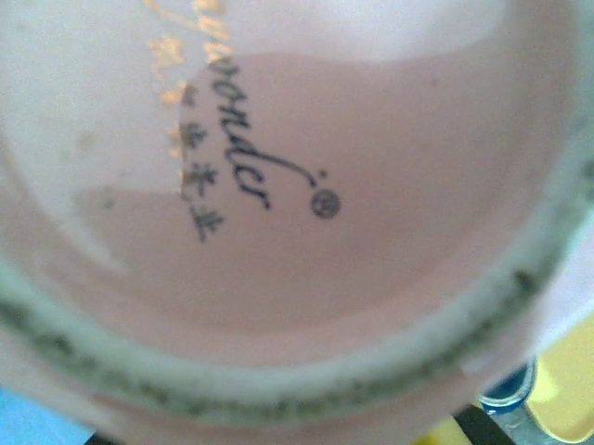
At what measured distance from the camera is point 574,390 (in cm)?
36.2

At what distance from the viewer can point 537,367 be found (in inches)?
14.31

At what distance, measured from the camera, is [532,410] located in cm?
34.6

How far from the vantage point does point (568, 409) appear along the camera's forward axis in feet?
1.160

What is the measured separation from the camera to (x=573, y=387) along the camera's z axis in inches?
14.25
